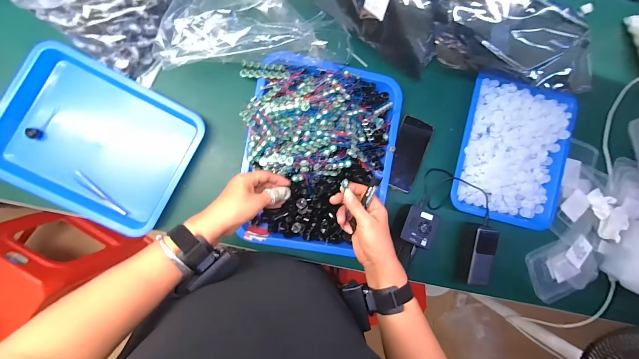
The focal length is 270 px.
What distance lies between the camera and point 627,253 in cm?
59.8

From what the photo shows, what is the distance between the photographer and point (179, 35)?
0.480m

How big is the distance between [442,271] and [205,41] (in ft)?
2.209

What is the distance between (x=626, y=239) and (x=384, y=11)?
2.411 ft

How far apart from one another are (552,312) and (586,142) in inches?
18.16

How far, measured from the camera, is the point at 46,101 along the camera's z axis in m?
0.529

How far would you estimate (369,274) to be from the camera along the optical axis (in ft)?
1.369

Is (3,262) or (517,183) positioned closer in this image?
(517,183)

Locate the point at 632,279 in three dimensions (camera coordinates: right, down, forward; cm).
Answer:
(68.0, 21.7, 58.9)

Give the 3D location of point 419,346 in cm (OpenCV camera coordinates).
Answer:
(13.3, 22.2, 36.0)

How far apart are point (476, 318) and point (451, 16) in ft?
4.250

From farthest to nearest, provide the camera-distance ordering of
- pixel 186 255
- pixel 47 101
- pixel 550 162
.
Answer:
pixel 550 162 → pixel 47 101 → pixel 186 255

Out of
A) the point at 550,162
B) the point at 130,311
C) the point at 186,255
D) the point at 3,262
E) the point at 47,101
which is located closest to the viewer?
the point at 130,311

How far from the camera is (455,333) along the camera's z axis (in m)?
1.304

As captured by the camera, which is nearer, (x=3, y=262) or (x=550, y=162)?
(x=550, y=162)

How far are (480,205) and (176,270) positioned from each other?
23.84 inches

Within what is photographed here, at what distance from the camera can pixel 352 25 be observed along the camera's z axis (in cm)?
53.5

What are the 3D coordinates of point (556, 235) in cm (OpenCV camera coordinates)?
(54.9, 13.0, 62.9)

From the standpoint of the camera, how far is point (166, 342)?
0.254 m

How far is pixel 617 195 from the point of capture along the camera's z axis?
2.079ft

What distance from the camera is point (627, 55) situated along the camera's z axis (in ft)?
2.079

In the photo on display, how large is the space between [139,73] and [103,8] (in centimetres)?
11.0
